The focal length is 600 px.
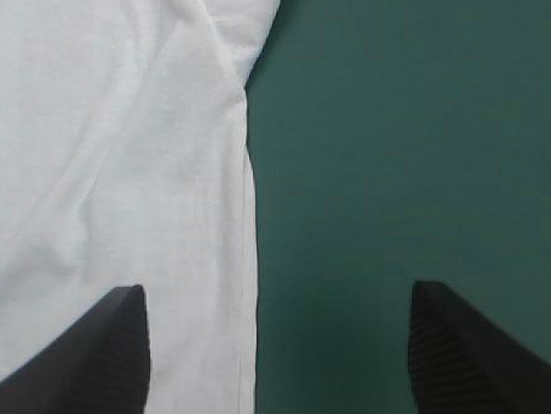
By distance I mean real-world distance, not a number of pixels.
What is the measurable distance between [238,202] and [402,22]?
0.15 metres

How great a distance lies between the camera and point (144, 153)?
35.8 cm

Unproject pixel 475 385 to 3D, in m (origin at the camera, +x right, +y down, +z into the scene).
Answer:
(0.029, 0.026, 0.090)

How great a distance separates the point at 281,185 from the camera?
1.181ft

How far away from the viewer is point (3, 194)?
0.36 metres

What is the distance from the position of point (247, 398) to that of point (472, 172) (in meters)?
0.18

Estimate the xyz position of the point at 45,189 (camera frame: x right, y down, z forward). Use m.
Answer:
(-0.139, -0.010, 0.365)

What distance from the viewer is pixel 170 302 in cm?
34.4

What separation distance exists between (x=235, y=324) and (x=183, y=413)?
0.06 metres

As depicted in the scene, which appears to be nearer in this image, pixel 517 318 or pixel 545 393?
pixel 545 393

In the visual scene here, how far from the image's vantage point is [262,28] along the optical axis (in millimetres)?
375

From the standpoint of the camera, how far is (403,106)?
0.36 metres

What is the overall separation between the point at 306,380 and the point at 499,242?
0.435 feet

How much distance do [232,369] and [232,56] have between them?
187mm

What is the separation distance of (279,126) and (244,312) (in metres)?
0.11

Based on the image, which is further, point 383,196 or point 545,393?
point 383,196

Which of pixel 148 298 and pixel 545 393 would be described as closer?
pixel 545 393

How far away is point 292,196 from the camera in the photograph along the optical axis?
35.8cm

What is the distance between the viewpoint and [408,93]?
0.36 m

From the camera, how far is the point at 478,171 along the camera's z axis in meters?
0.35

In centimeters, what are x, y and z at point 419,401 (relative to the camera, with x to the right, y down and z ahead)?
(2.7, 3.7, 11.8)
